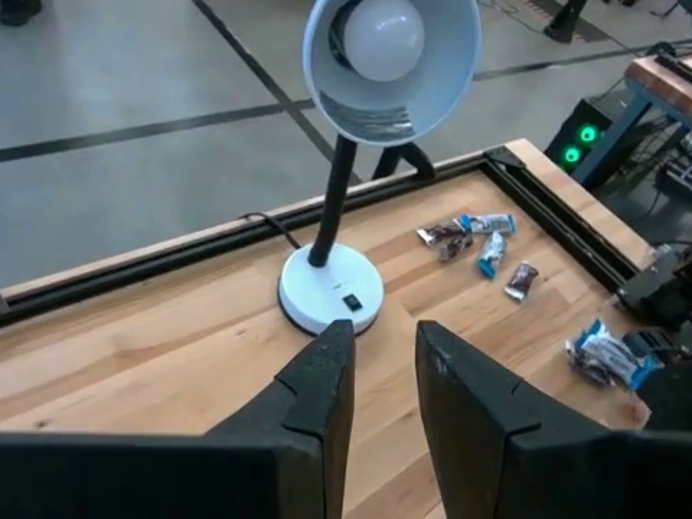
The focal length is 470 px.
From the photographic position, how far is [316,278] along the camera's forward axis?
0.554 metres

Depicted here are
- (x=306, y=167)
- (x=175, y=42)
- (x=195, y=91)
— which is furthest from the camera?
(x=175, y=42)

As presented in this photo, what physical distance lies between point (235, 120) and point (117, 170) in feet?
2.044

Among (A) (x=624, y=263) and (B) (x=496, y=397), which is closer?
(B) (x=496, y=397)

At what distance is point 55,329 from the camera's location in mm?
467

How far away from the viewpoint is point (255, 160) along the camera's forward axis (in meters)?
2.057

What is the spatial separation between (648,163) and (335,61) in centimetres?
278.5

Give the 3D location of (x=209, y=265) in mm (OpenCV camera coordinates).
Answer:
(-164, 8, 563)

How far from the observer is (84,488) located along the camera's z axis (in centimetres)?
3.5

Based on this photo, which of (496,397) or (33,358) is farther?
(33,358)

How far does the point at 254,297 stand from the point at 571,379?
0.414 metres

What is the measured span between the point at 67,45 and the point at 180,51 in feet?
1.746

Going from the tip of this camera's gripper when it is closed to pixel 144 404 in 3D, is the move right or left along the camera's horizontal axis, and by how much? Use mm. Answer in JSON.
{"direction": "left", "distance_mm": 203}

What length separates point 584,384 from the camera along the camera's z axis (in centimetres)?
59.4

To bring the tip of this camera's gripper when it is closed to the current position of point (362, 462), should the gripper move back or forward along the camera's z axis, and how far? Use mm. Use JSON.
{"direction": "forward", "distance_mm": 352}

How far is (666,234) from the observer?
230.2 cm

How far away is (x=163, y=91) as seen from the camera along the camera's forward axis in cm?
221.5

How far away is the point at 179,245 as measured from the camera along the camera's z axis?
558 millimetres

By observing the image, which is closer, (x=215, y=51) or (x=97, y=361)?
(x=97, y=361)

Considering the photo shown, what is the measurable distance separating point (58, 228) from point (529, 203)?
1.501 m

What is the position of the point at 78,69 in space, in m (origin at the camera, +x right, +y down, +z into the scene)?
(-1.245, -0.882, 2.159)

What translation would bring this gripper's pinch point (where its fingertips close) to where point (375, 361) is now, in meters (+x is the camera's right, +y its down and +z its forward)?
(0.024, 0.097, 0.429)

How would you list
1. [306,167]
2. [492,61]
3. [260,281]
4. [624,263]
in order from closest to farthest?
[260,281] < [624,263] < [306,167] < [492,61]

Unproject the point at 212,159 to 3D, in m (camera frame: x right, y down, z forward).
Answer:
(-0.569, -0.427, 1.992)

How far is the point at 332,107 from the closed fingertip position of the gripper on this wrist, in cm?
28.7

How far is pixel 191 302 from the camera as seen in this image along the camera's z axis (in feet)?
1.723

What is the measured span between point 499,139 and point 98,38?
225.5cm
